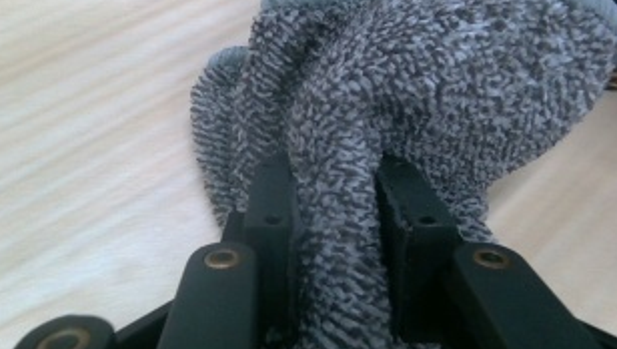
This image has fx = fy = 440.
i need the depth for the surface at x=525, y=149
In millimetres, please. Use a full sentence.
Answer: The depth of the surface at x=525, y=149 is 87 mm.
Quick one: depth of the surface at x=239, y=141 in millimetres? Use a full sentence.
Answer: The distance between the lens and the surface at x=239, y=141 is 95 mm.
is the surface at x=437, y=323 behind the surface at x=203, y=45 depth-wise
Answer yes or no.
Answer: no
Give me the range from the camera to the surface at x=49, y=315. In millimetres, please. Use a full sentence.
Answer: The camera is separated from the surface at x=49, y=315 by 104 mm.
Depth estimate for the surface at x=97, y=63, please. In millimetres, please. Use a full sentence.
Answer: The depth of the surface at x=97, y=63 is 127 mm.
